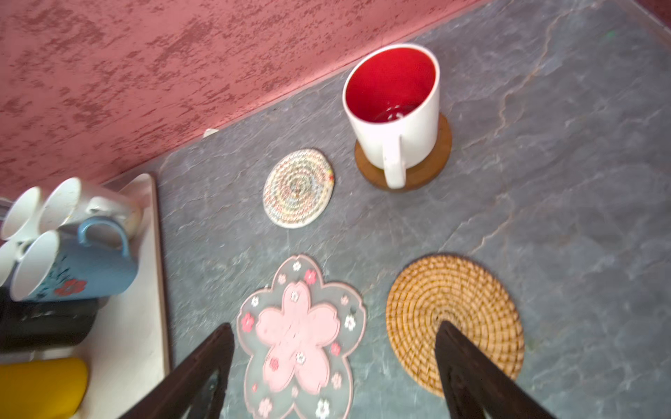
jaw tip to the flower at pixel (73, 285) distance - 391 millimeters
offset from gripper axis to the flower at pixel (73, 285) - left 327 millimeters, then down 136 millimeters
